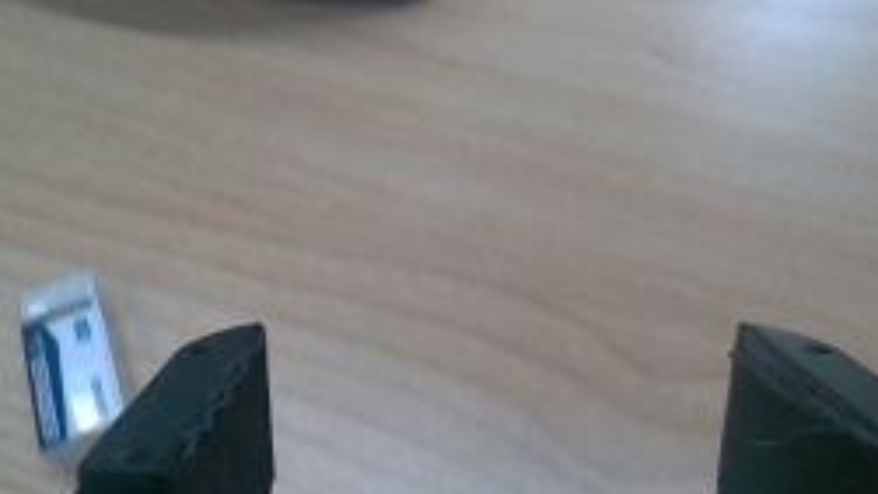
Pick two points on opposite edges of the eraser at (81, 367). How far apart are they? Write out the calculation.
Real size ≈ 1.8 cm
Endpoints: (30, 376), (113, 363)
Size in pixels = √((113 - 30)² + (376 - 363)²) = 84 px
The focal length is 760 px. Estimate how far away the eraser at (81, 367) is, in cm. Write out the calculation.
Distance from the camera = focal length · real size / size in pixels = 760 · 1.8 / 84 = 16.3 cm
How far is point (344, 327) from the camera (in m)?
0.18
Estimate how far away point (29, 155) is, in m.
0.21
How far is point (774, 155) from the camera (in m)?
0.20
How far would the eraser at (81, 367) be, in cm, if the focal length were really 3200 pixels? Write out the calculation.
Distance from the camera = focal length · real size / size in pixels = 3200 · 1.8 / 84 = 68.6 cm
